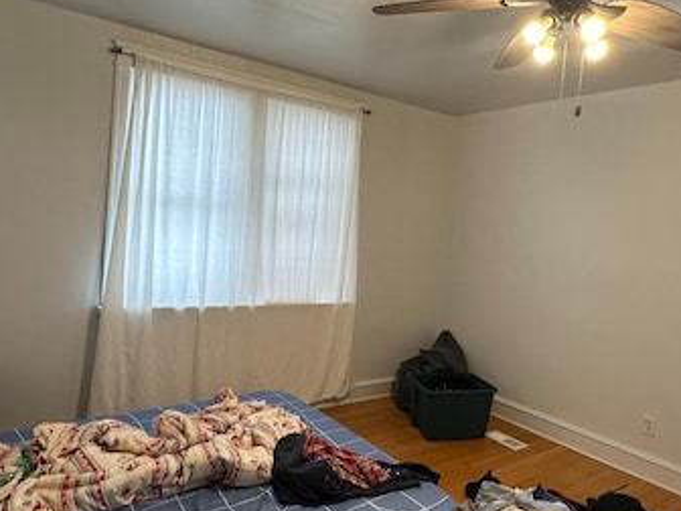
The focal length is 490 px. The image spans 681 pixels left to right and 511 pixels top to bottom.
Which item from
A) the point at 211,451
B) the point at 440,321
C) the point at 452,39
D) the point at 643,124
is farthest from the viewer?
the point at 440,321

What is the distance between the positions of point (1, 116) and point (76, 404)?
5.25 feet

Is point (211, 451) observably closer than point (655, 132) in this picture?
Yes

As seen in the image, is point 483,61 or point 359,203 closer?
point 483,61

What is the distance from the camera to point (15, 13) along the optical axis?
2.59m

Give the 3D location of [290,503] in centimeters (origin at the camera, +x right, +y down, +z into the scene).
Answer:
(-17, 90, 183)

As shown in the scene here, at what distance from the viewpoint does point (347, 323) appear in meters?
3.77

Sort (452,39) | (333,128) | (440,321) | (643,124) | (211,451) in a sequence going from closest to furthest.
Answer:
(211,451) → (452,39) → (643,124) → (333,128) → (440,321)

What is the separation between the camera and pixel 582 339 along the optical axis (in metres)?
3.34

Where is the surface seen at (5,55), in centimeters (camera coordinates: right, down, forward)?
(-169, -102, 260)

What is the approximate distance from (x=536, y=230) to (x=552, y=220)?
0.50 feet

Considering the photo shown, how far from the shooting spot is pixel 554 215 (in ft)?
11.6

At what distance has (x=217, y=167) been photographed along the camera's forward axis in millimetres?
3164

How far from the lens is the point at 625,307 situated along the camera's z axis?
3103 mm

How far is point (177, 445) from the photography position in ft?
6.56

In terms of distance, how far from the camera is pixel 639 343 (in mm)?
3023

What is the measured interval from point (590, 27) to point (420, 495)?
178 cm

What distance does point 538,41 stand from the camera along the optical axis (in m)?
1.69

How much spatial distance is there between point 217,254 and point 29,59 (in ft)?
4.71

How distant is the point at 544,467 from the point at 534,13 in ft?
8.65

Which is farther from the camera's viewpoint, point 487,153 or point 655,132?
point 487,153

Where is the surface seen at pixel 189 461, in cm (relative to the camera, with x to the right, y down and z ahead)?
(-55, 76, 188)

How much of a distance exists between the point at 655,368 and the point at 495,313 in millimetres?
1236
